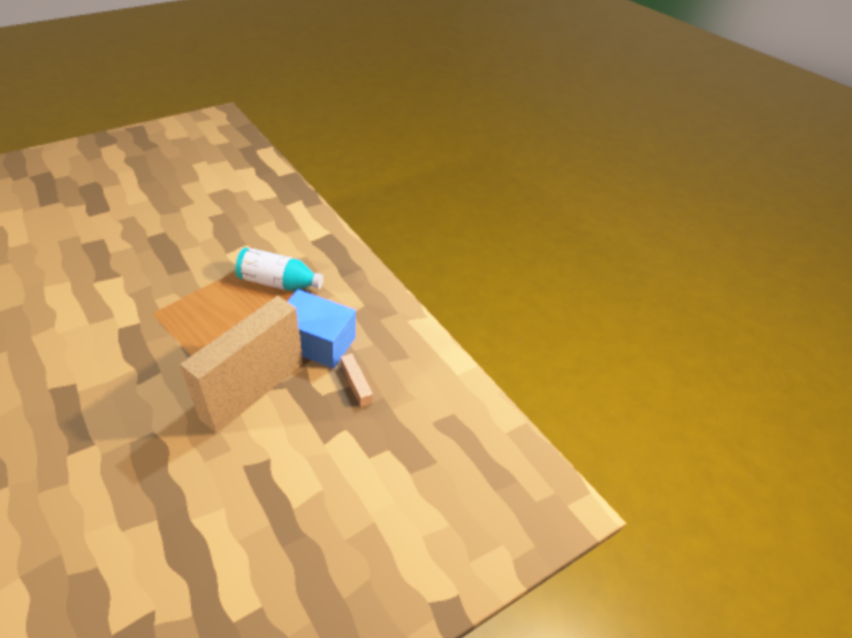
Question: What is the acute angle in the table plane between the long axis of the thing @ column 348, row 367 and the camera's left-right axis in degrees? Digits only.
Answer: 64

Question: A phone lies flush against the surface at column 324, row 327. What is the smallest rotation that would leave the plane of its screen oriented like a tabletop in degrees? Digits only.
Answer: 1

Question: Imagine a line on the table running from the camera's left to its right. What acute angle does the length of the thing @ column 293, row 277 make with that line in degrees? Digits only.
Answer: 15

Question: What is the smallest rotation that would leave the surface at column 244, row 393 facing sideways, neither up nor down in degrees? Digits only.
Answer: 0

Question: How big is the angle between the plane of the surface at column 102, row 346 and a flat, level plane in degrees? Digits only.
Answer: 0

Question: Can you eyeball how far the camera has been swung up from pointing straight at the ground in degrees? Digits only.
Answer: 46

